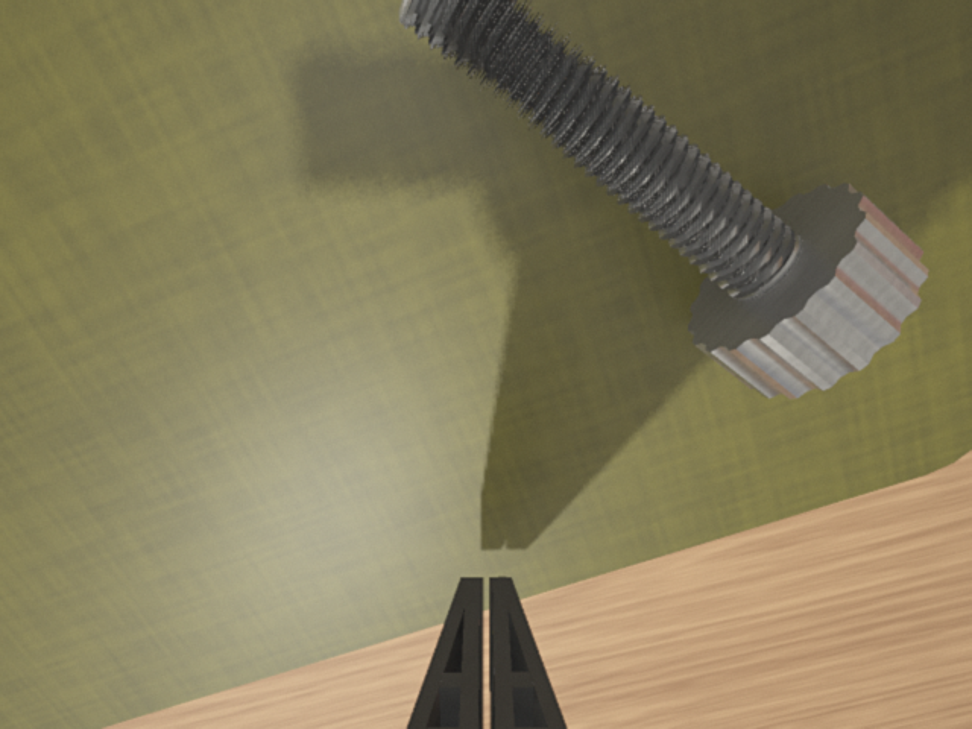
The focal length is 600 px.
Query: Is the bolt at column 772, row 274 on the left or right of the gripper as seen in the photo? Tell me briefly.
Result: To line up with the bolt at column 772, row 274, the gripper must shift right.
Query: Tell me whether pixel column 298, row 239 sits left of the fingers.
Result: yes
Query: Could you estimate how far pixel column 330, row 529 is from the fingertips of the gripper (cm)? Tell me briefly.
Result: From the end effector fingertips to pixel column 330, row 529 it is 3.3 cm.
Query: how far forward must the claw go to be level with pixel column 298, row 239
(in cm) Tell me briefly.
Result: The axial distance from the jaws to pixel column 298, row 239 is 1.1 cm.
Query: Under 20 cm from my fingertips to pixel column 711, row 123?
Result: yes
